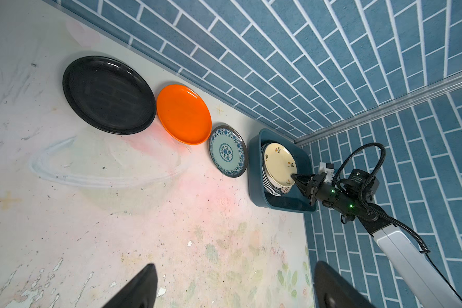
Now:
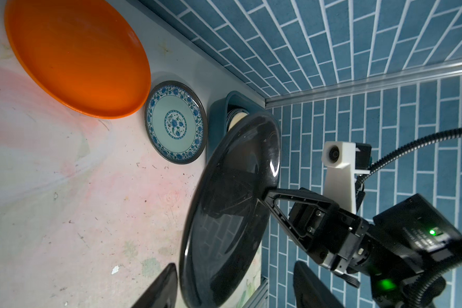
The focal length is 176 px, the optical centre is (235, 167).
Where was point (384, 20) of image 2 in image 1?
[364, 64]
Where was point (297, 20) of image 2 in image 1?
[301, 77]
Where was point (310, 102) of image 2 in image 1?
[333, 135]
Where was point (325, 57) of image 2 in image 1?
[333, 97]
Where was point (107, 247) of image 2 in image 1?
[186, 225]
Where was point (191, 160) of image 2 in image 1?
[237, 176]
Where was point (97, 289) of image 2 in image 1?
[178, 253]
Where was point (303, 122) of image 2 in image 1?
[331, 152]
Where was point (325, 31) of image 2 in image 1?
[324, 79]
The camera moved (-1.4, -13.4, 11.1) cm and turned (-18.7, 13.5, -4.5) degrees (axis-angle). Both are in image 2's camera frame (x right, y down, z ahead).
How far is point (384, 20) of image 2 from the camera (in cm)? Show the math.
In image 1: (364, 64)
Lens distortion: small, but non-square pixels can throw off triangulation
Depth ~ 34.1 cm
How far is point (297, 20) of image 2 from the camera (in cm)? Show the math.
In image 1: (301, 77)
Lens distortion: small, but non-square pixels can throw off triangulation
Depth ~ 34.1 cm
